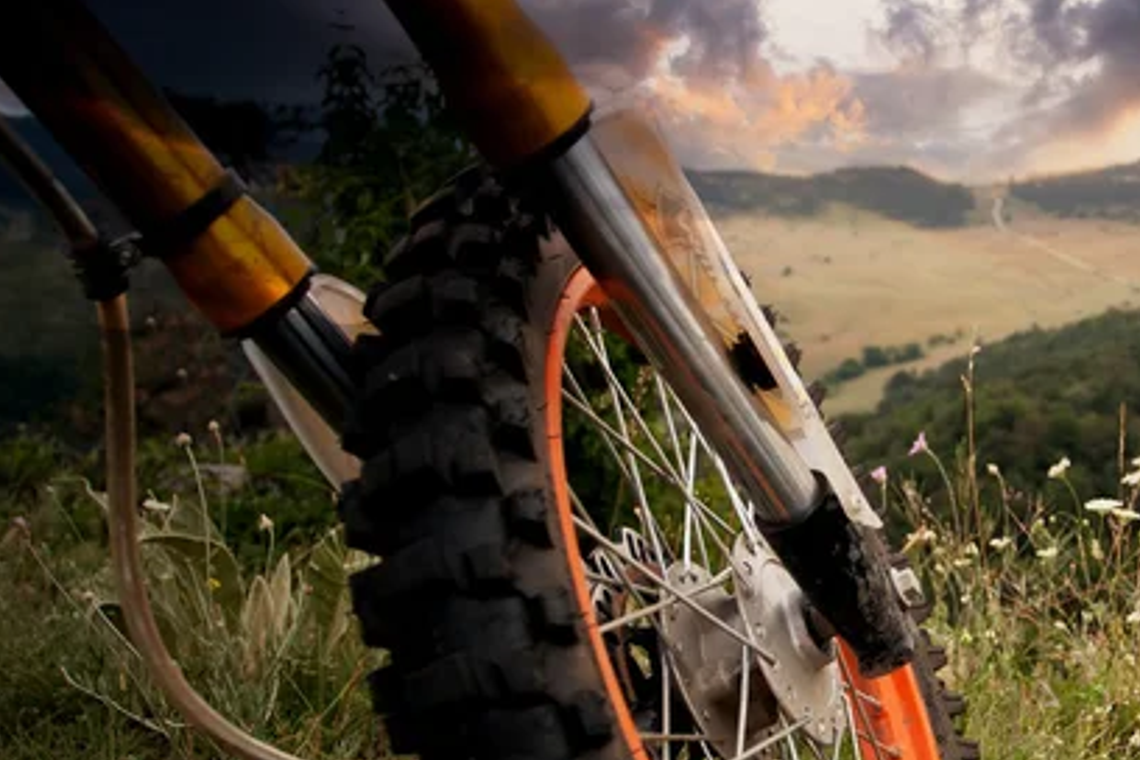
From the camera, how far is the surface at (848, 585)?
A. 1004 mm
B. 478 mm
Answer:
A
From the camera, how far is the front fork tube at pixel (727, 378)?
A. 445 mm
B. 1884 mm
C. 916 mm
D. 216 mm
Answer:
C
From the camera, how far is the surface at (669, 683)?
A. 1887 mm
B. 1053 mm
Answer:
B
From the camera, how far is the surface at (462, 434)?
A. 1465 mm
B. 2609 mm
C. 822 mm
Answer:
C
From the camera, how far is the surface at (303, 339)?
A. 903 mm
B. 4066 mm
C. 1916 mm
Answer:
A
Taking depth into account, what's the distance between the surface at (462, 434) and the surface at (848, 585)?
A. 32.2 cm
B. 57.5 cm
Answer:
A
